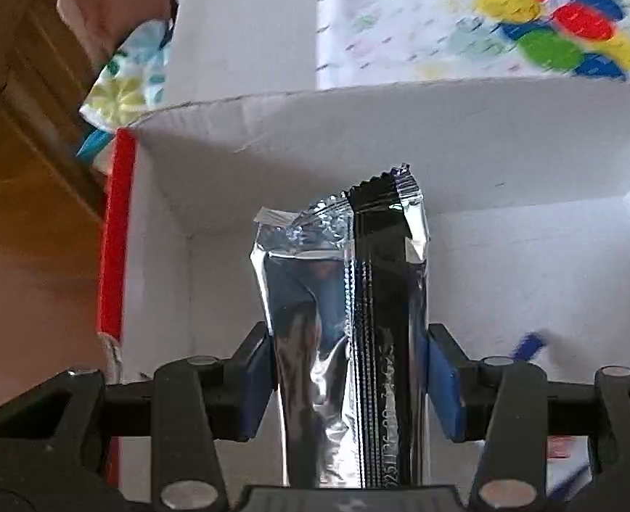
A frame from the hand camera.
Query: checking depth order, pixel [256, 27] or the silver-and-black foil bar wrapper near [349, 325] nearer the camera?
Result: The silver-and-black foil bar wrapper near [349, 325].
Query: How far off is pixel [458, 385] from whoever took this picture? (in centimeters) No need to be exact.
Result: 11cm.
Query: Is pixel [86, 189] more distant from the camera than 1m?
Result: No.
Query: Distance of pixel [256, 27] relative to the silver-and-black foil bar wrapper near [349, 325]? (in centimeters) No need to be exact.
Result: 32cm.
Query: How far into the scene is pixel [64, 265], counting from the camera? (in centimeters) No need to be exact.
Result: 112cm.
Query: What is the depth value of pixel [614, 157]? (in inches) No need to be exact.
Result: 10in.
